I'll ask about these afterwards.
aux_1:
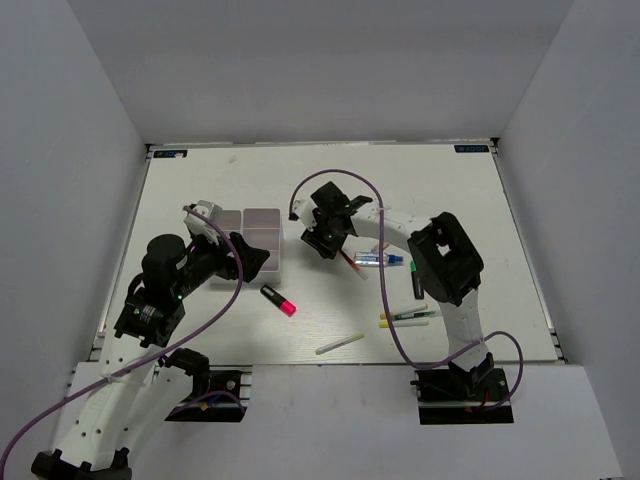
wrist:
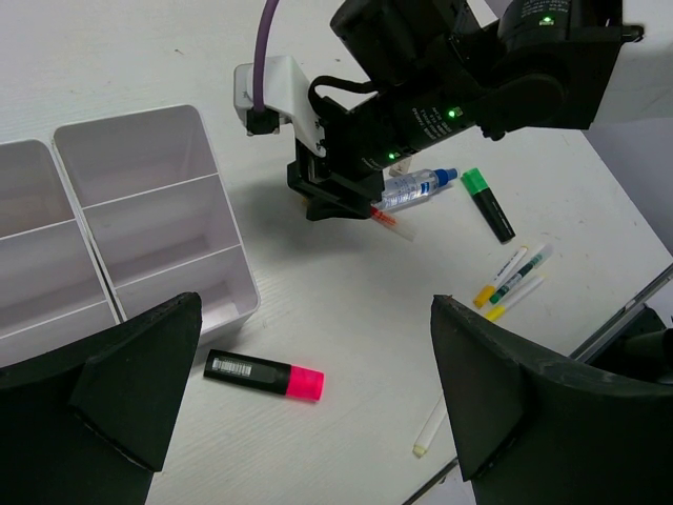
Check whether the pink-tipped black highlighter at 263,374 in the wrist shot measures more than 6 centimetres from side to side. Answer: nope
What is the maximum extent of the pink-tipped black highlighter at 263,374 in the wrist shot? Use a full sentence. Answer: The true length of the pink-tipped black highlighter at 263,374 in the wrist shot, not its pixel size, is 11 centimetres.
